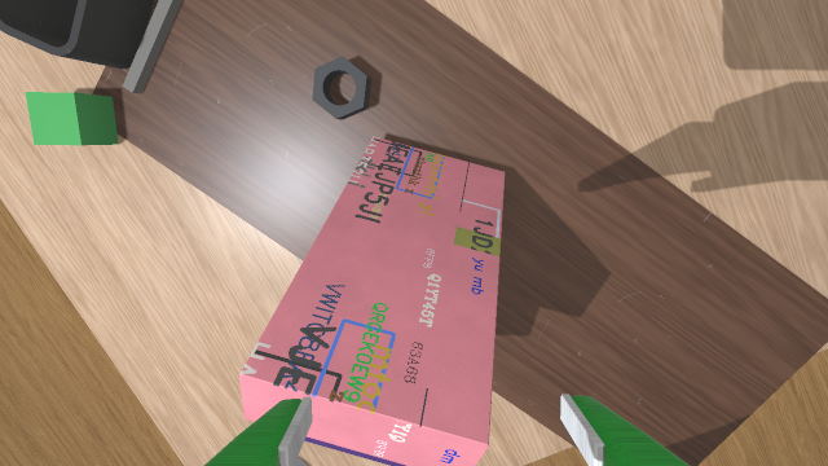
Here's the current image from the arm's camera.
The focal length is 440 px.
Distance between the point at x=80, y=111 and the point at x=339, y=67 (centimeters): 20 cm
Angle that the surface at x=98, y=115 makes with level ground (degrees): 90 degrees
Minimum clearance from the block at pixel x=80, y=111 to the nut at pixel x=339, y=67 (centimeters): 17 cm
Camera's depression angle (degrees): 77 degrees
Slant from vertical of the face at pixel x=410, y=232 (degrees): 27 degrees
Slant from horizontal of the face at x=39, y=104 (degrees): 0 degrees
